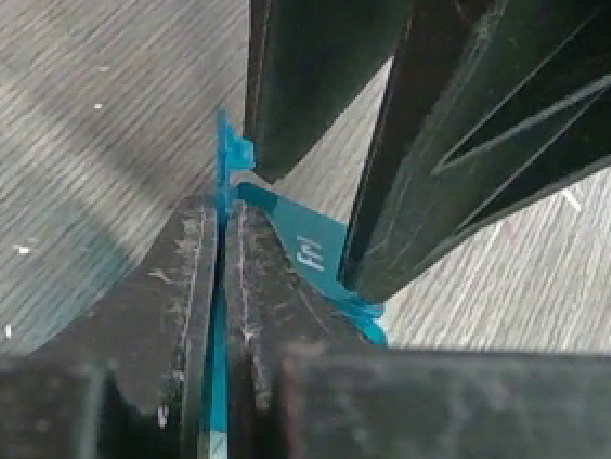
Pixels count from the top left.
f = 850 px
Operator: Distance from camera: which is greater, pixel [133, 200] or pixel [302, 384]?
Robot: pixel [133, 200]
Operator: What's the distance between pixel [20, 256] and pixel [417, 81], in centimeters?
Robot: 9.7
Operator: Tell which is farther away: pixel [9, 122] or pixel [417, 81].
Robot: pixel [9, 122]
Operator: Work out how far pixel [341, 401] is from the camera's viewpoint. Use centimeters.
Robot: 3.6
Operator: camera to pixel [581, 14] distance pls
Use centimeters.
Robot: 15.7
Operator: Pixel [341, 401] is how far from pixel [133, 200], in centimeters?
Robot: 17.7
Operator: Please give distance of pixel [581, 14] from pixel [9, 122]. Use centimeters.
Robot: 12.9
